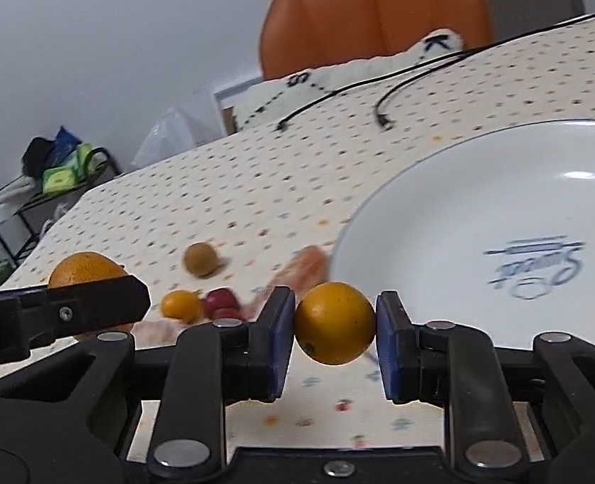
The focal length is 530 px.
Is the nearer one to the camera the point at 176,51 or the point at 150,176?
the point at 150,176

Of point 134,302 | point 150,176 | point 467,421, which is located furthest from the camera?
point 150,176

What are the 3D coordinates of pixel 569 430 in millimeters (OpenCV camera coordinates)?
(38, 28, 66)

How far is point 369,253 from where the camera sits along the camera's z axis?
292mm

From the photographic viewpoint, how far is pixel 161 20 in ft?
5.706

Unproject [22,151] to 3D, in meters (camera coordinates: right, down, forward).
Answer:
(-1.205, -0.355, 2.077)

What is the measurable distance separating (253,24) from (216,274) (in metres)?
1.539

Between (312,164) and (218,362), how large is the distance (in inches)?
16.40

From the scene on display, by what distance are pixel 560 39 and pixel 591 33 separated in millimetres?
38

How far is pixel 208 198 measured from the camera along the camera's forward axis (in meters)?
0.522

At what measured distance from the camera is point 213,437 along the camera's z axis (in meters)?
0.065

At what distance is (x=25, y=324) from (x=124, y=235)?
1.283ft

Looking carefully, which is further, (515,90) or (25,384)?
(515,90)

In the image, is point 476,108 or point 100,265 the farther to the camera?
point 476,108

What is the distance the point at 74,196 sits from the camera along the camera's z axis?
1.918 m

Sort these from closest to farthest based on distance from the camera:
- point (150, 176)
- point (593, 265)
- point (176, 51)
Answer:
point (593, 265), point (150, 176), point (176, 51)

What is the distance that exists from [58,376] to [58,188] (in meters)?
1.996

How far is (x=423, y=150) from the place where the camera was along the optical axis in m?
0.420

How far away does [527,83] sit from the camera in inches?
17.89

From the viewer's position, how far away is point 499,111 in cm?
42.9

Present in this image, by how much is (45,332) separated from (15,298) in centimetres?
1.6

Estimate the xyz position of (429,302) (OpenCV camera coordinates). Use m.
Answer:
(0.069, 0.033, 0.275)

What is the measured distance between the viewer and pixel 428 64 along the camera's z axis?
1.967 feet
